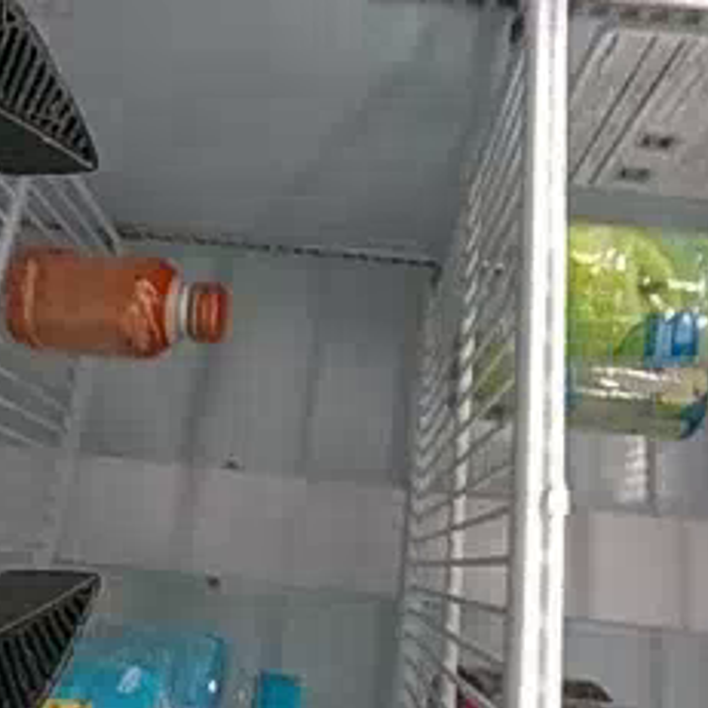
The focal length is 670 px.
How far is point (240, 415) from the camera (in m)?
0.563
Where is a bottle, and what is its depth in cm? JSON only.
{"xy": [93, 304], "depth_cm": 39.0}
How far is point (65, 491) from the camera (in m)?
0.527
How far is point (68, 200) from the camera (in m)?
0.500
